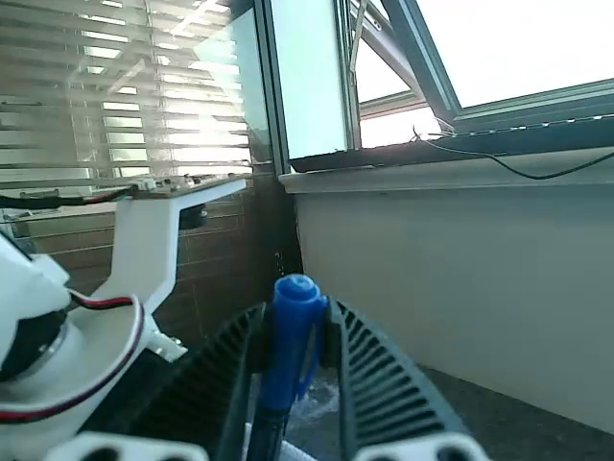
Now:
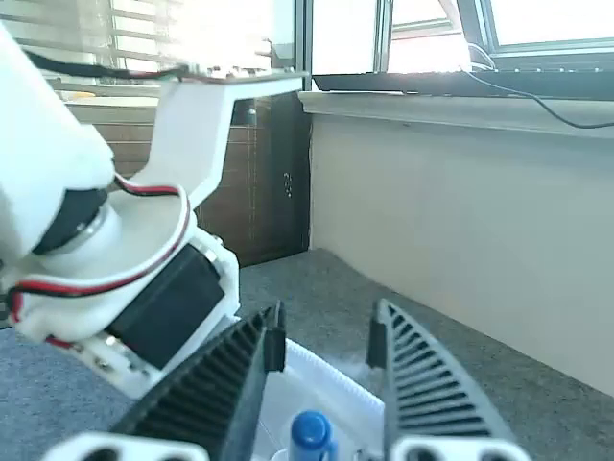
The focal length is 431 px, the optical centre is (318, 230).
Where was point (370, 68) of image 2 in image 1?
[343, 145]
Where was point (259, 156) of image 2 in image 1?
[249, 239]
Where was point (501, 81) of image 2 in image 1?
[458, 145]
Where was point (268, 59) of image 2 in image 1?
[246, 150]
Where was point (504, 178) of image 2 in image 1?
[480, 232]
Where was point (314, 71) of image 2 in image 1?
[290, 155]
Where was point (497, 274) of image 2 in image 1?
[493, 326]
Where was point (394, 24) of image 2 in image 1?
[363, 102]
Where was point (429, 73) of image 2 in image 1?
[393, 146]
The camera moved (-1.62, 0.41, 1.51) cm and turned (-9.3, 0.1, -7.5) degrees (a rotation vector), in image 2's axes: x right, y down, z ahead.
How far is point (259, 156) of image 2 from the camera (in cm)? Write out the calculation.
Same point in image 1: (249, 239)
Lens distortion: small
Corrected for the turn = (249, 239) rotated by (9.3, -0.1, 7.5) degrees = (251, 160)
Disparity in x = 251 − 259 = -8 px, too small to triangulate
Estimated depth ≈ 75.3 cm
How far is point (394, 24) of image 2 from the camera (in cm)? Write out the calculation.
Same point in image 1: (363, 102)
Lens distortion: small
Corrected for the turn = (363, 102) rotated by (9.3, -0.1, 7.5) degrees = (387, 29)
Disparity in x = 387 − 394 = -7 px, too small to triangulate
Estimated depth ≈ 85.1 cm
